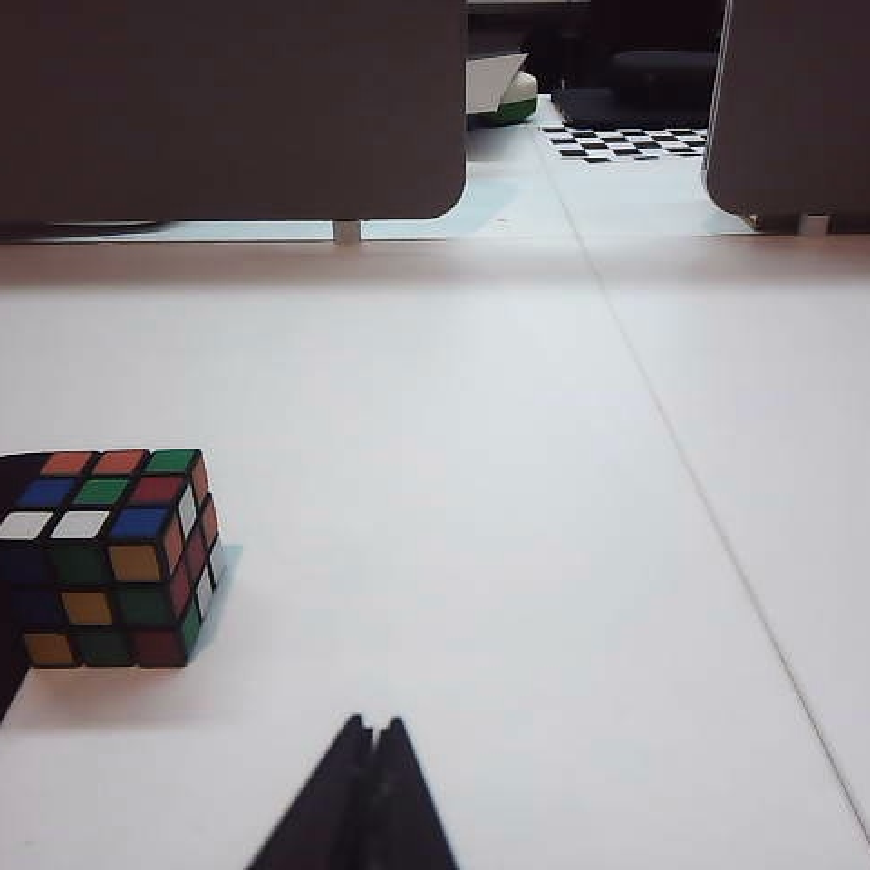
- Which side of the fingers is the cube located at (116, 559) on, and how far over?
(A) left: 10.6 centimetres (B) right: 10.6 centimetres
- (A)
- What is the remaining forward travel for the fingers to reach the cube located at (116, 559)?
(A) 39.7 centimetres (B) 24.1 centimetres (C) 14.6 centimetres
- (C)
